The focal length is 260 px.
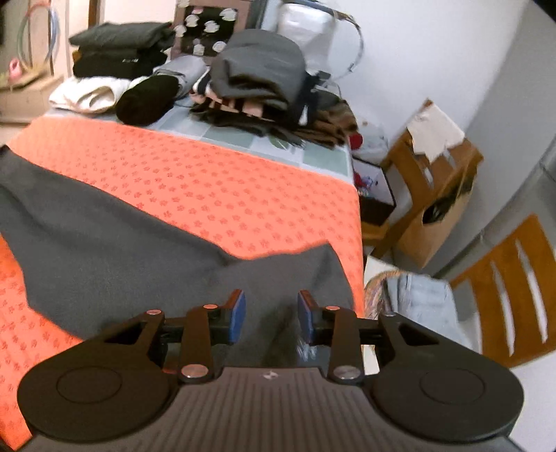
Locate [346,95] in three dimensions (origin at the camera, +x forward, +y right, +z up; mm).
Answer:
(975, 323, 599)

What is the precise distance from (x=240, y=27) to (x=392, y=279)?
93.1cm

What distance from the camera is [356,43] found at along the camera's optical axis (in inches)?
30.84

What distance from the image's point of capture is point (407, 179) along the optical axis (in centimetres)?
92.7

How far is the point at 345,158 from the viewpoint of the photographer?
523 mm

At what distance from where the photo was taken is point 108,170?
35.4cm

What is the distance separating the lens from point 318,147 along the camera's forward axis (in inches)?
20.59

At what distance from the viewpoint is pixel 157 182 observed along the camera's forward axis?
36.0 cm

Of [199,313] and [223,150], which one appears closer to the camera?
[199,313]

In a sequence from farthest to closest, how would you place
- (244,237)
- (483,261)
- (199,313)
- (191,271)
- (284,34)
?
(483,261), (284,34), (244,237), (191,271), (199,313)

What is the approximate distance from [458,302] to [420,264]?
0.209m

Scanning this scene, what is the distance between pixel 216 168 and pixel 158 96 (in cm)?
21.8

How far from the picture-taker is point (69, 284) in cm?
20.8

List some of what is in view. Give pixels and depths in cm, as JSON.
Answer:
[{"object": "grey garment", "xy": [104, 250], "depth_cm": 25.1}]

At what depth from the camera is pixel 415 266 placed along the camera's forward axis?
84.3 cm

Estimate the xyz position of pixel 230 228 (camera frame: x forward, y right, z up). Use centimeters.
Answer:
(33.8, -5.5, 0.6)

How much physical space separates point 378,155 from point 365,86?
12.32 inches

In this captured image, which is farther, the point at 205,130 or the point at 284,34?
the point at 284,34
